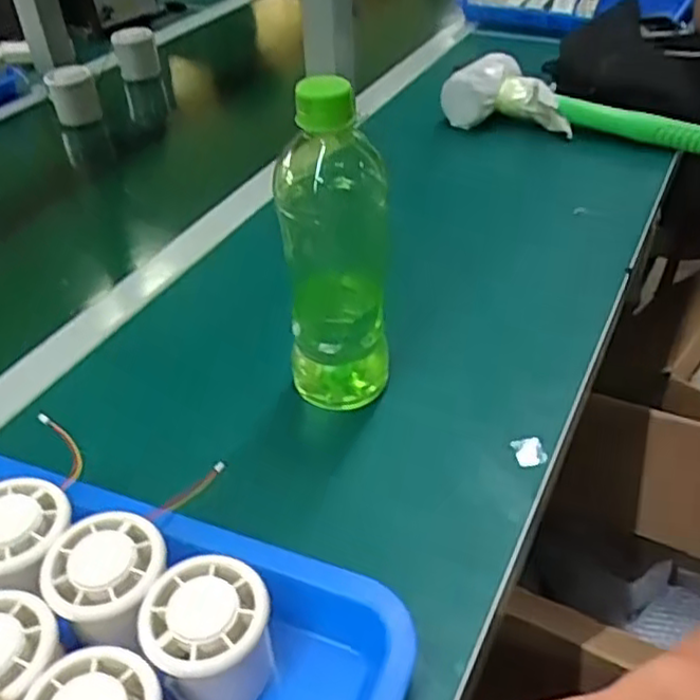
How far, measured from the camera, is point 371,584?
14.08 inches

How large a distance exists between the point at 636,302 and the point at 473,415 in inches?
48.91

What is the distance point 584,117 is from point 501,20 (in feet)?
1.082

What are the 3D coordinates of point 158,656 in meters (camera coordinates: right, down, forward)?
(-0.083, 0.132, 0.314)

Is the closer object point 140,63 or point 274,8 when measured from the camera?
point 140,63

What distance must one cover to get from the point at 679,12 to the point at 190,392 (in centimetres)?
106.4

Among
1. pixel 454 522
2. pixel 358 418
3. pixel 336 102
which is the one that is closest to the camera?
pixel 336 102

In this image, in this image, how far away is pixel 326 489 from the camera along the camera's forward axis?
1.538 feet

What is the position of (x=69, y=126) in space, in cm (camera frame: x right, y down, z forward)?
(-34.7, -27.6, 89.7)

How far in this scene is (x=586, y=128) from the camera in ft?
2.593

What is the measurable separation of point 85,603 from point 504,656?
0.493m

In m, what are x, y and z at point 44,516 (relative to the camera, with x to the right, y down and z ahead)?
(-0.155, 0.084, 0.368)

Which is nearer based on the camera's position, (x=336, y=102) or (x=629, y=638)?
(x=336, y=102)

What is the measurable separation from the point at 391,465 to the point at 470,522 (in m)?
0.068

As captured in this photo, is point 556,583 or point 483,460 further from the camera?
point 556,583

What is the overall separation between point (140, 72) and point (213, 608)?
2.818 ft

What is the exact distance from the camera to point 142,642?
319 millimetres

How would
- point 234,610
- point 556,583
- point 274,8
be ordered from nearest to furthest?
point 234,610, point 556,583, point 274,8

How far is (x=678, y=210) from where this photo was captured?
1.033m

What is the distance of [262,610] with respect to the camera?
32.7 cm

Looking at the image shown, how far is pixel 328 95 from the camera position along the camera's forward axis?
1.228 ft

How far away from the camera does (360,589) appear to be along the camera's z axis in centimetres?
35.8

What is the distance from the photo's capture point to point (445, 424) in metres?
0.485
